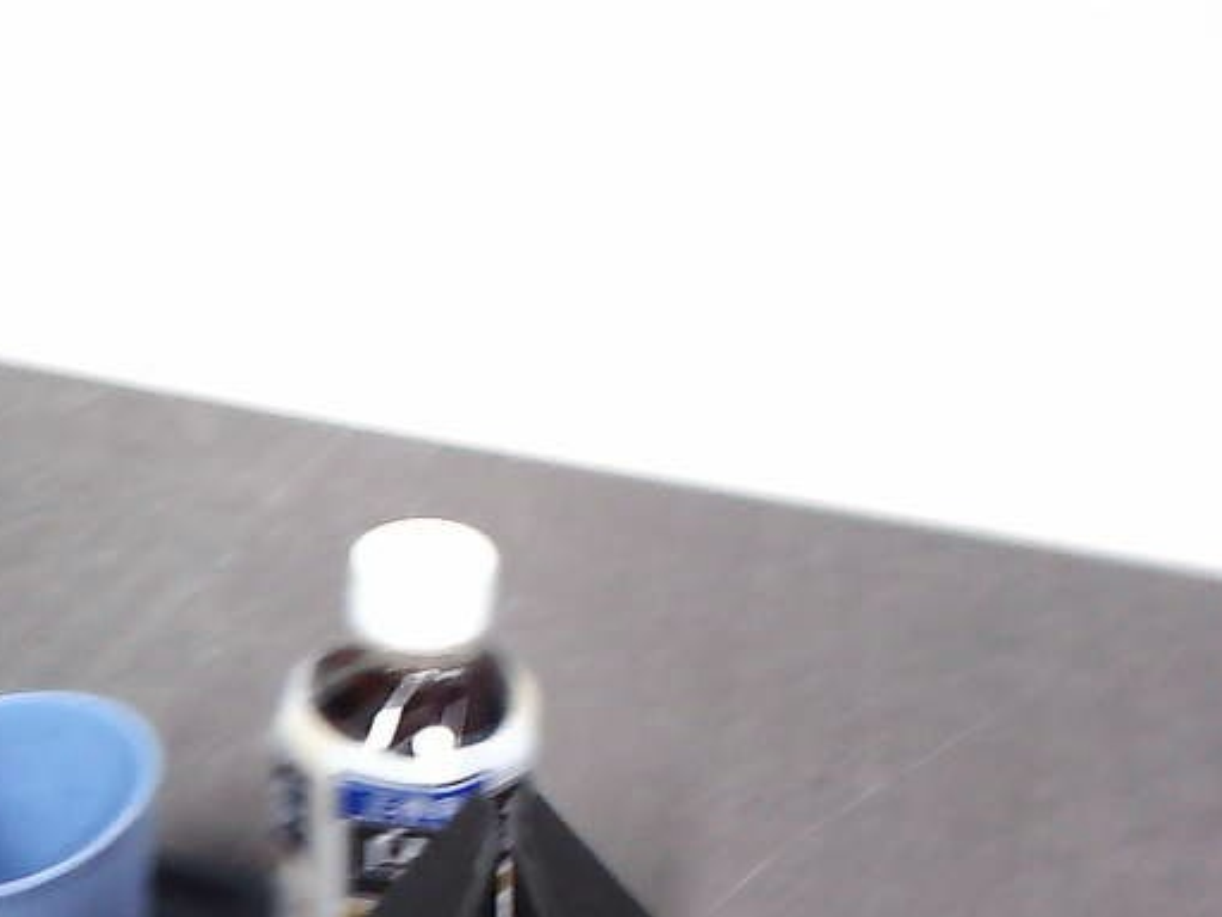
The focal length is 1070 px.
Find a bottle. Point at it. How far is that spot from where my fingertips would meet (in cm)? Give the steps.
Where the fingertips would meet: pixel (507, 828), depth: about 12.3 cm
Bottle: pixel (409, 722), depth: about 23.3 cm
Ahead = object depth - fingertip depth = 23.3 - 12.3 = 11.0 cm
Right of the fingertips: about -2.0 cm
Down from the fingertips: about 0.3 cm
Straight-line distance = sqrt(ahead^2 + right^2 + down^2) = sqrt(11.0^2 + (-2.0)^2 + 0.3^2) = 11.2 cm
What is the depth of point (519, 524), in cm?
67.7
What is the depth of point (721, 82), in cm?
62.3
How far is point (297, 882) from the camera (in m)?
0.250
